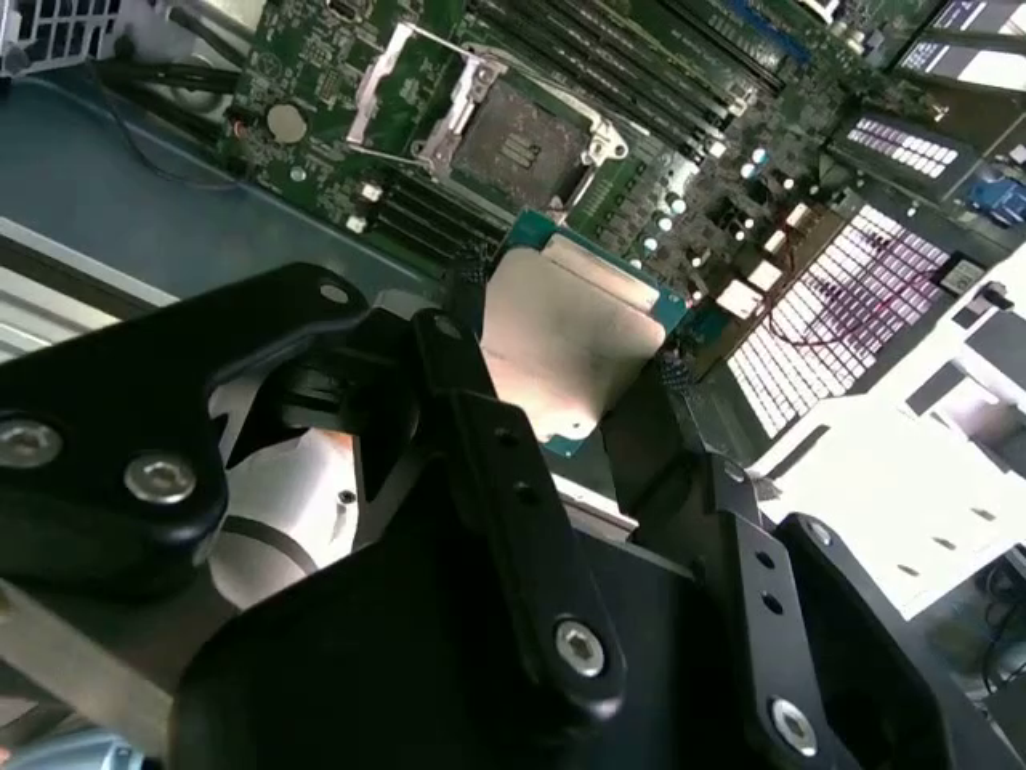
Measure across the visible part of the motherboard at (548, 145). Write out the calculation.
True size ≈ 32.8 cm
Opposite edges: (220, 145), (823, 145)
Size in the image = 823 - 220 = 603 px
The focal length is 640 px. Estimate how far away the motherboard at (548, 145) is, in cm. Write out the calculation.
Distance = focal length × true size / size in the image = 640 × 32.8 / 603 = 34.8 cm
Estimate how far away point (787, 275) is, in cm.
35.8
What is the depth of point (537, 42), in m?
0.32
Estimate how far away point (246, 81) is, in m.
0.33
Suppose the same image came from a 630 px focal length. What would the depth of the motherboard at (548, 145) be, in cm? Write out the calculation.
Distance = focal length × true size / size in the image = 630 × 32.8 / 603 = 34.3 cm
